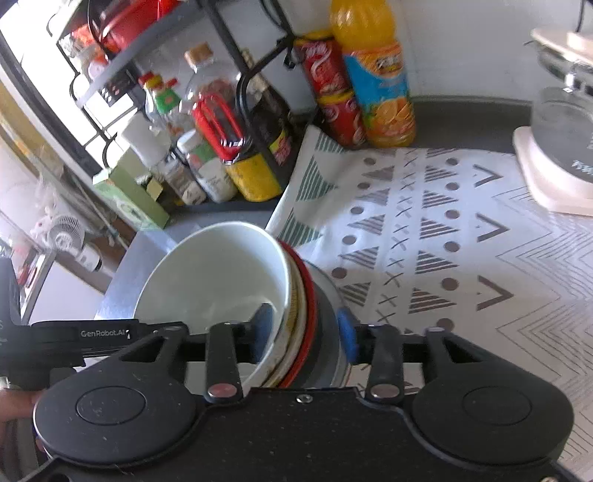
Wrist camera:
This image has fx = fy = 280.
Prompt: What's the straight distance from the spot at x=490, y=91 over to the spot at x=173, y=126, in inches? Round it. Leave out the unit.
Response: 21

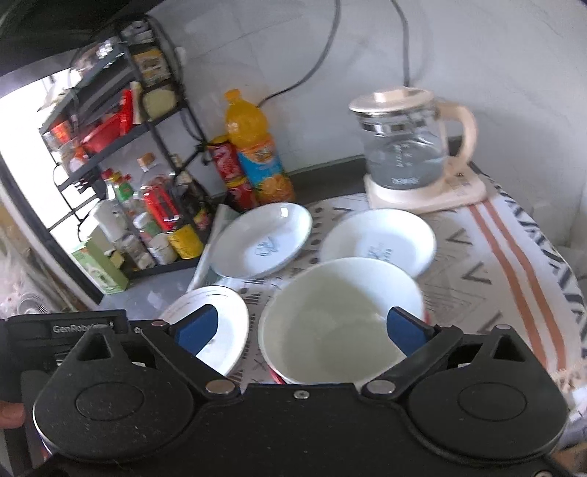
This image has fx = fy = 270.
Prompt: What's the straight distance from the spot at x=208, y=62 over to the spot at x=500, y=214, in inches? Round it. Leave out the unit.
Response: 26

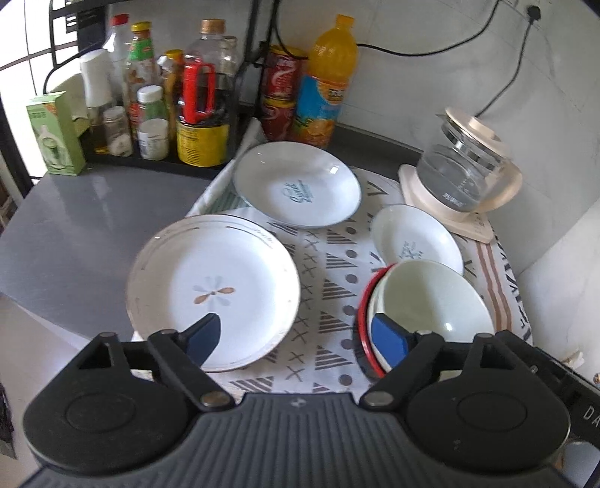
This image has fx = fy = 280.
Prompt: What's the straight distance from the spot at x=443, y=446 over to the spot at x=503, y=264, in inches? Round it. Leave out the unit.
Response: 24

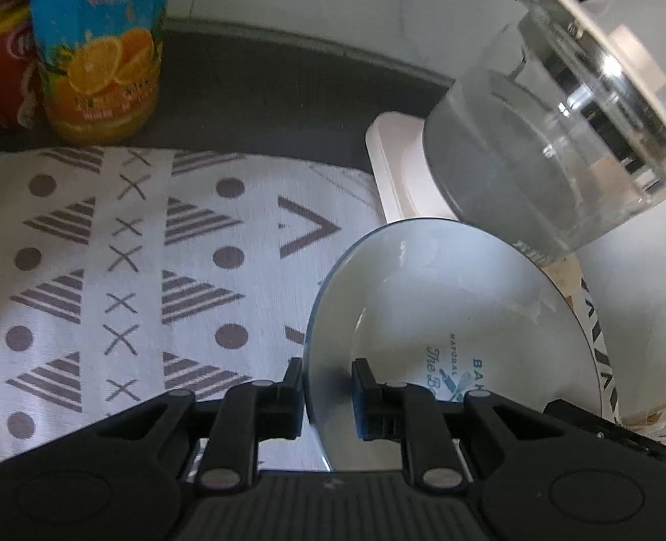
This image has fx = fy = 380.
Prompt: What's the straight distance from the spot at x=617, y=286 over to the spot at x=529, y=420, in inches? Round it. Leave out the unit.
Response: 38

